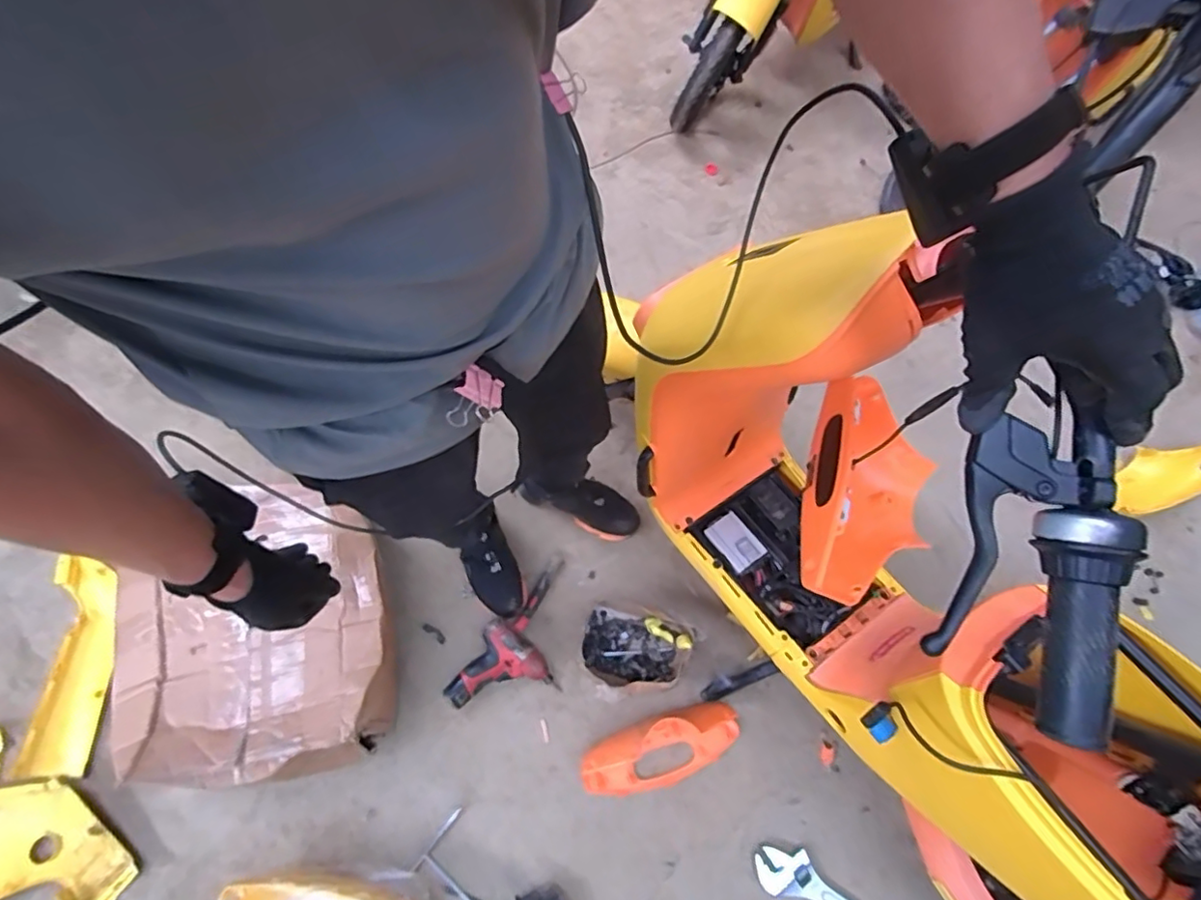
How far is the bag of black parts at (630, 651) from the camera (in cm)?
112.5
